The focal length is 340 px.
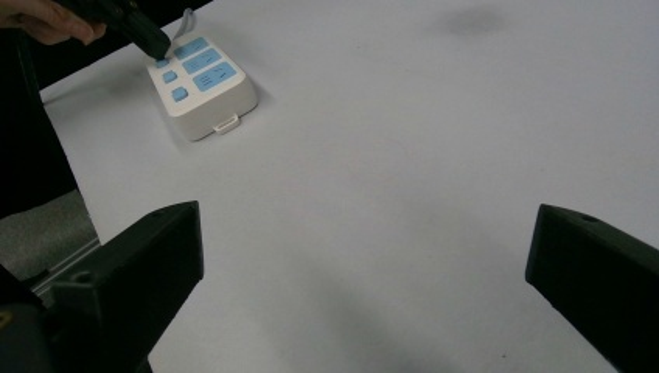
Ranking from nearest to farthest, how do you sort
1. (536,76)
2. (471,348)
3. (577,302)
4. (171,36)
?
(577,302) < (471,348) < (536,76) < (171,36)

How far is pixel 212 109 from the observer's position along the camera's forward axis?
0.274 m

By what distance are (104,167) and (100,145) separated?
41 millimetres

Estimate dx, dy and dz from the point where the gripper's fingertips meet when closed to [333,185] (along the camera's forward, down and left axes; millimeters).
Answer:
(105, -7, 6)

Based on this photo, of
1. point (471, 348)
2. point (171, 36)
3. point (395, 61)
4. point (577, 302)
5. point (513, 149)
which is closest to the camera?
point (577, 302)

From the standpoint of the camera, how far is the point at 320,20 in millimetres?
375

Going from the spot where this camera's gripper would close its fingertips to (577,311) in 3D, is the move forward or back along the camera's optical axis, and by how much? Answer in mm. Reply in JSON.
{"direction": "back", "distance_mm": 38}

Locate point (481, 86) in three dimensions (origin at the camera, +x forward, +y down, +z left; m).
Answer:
(0.238, -0.071, -0.108)

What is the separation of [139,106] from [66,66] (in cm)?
26.0

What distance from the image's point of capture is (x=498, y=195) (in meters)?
0.181

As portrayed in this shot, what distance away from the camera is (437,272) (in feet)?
0.538

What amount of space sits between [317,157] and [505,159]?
0.118 m

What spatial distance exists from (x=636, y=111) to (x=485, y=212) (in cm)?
10.9

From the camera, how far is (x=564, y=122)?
0.655ft

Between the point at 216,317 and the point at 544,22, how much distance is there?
31.7 cm

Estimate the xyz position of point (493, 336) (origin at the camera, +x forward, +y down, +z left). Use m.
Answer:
(0.141, 0.063, -0.069)

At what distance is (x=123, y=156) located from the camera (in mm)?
304

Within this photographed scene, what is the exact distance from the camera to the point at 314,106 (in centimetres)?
27.6

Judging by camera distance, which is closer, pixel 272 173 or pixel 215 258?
pixel 215 258

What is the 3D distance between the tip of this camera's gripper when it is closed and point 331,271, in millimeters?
78

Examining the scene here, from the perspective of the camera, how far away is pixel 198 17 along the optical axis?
0.495 m

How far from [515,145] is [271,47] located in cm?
27.1

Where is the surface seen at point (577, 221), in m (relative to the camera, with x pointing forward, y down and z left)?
(0.074, 0.008, -0.055)

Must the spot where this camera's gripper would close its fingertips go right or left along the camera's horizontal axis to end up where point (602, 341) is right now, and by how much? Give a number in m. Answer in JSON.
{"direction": "right", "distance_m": 0.047}

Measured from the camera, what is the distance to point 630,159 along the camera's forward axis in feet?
0.570

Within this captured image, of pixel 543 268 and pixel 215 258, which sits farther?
pixel 215 258

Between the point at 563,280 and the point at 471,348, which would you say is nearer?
the point at 563,280
